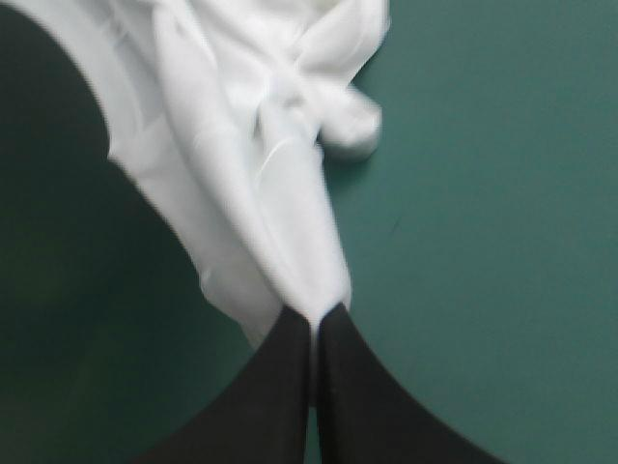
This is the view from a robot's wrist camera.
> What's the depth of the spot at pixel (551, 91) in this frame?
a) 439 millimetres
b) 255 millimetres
a
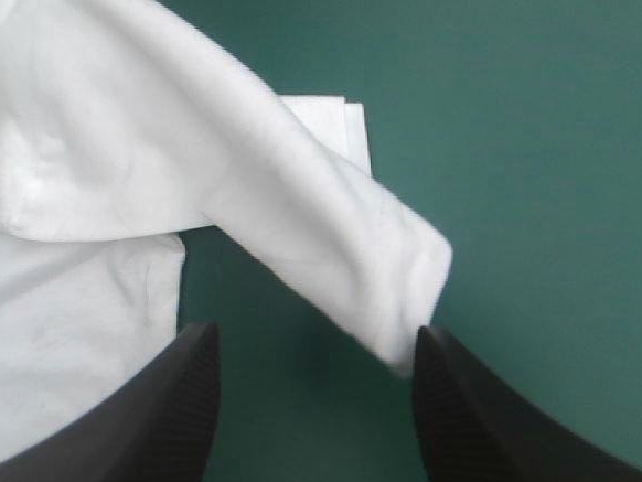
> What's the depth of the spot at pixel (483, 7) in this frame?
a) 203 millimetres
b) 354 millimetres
a
